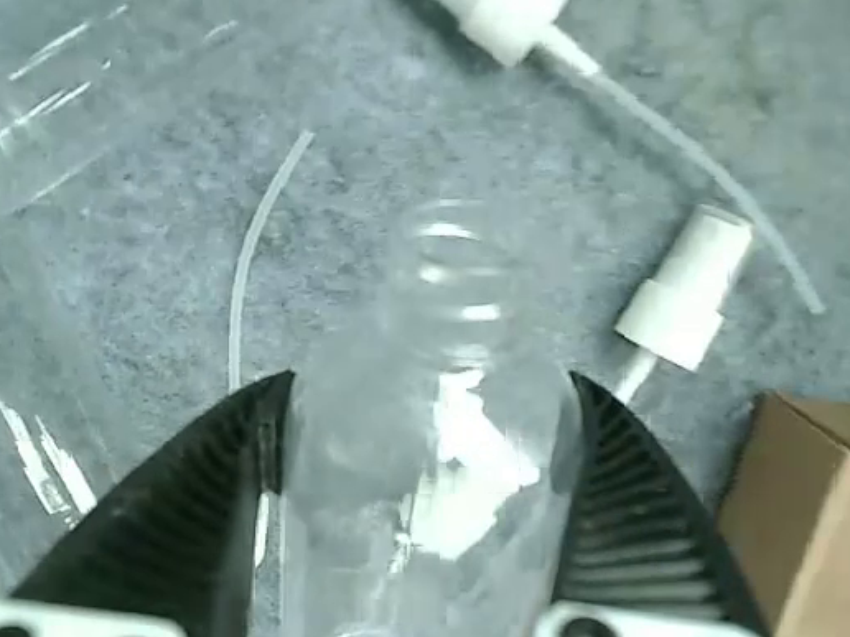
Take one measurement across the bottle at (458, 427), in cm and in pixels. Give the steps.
Real size ≈ 4.3 cm
Endpoints: (287, 424), (580, 430)
Apparent size = √((580 − 287)² + (430 − 424)²) = 293 px
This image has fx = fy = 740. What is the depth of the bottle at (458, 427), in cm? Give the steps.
Distance from the camera = focal length × real size ÷ apparent size = 740 × 4.3 ÷ 293 = 10.9 cm
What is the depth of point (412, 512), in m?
0.101
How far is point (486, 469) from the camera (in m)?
0.100
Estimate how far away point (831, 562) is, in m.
0.231
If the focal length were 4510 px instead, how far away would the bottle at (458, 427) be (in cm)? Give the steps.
Distance from the camera = focal length × real size ÷ apparent size = 4510 × 4.3 ÷ 293 = 66.2 cm
